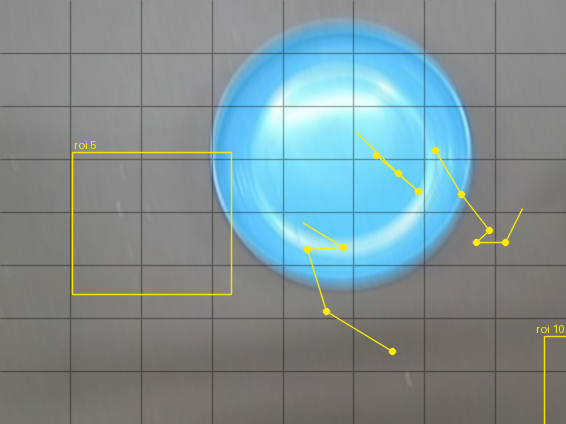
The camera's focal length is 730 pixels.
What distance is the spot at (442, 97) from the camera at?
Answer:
approximately 22.1 in
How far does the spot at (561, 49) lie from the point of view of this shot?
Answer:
approximately 22.6 in
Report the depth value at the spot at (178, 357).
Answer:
approximately 23.5 in
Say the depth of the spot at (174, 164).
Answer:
approximately 23.1 in
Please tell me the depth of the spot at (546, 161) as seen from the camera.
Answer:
approximately 22.9 in
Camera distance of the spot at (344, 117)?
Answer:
approximately 22.6 in
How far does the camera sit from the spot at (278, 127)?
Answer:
approximately 22.6 in
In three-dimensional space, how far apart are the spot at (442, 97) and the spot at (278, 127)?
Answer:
approximately 5.1 in
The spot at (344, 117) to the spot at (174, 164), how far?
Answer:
approximately 5.5 in
